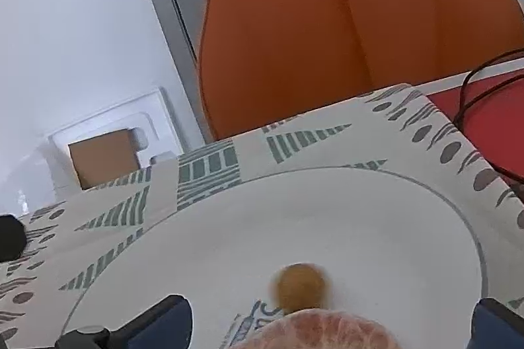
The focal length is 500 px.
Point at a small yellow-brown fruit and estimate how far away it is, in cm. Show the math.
Position in the image: (298, 283)
Edges: (273, 292), (327, 282)
Size in the image = √((327 − 273)² + (292 − 282)²) = 55 px
Physical size ≈ 2.8 cm
Depth = focal length × physical size ÷ size in the image = 500 × 2.8 ÷ 55 = 25.5 cm
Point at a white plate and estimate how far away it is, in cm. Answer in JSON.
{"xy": [400, 260], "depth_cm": 23.3}
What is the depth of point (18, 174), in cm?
144.3
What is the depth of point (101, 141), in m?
1.569
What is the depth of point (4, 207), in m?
1.502
